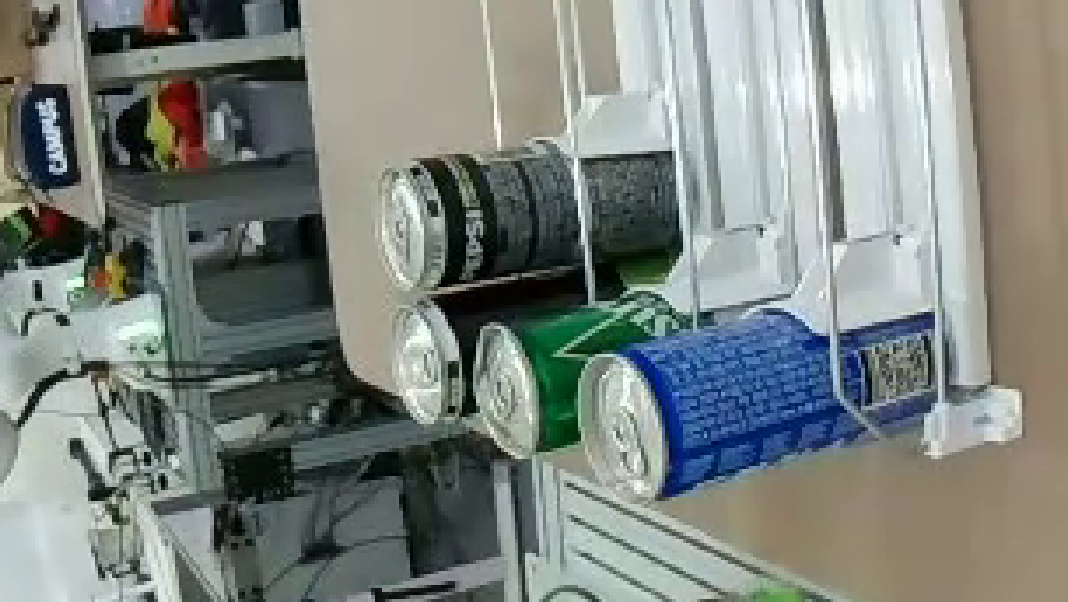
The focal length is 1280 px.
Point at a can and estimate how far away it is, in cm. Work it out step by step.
Location: (733, 397)
Edges: (743, 320), (778, 459)
Apparent span = sqrt((778 - 743)^2 + (459 - 320)^2) = 143 px
True span: about 4.7 cm
Depth = focal length * true span / apparent span = 1280 * 4.7 / 143 = 42.1 cm
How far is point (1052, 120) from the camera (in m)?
0.395
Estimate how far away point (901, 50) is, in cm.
44.5
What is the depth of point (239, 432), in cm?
295.2
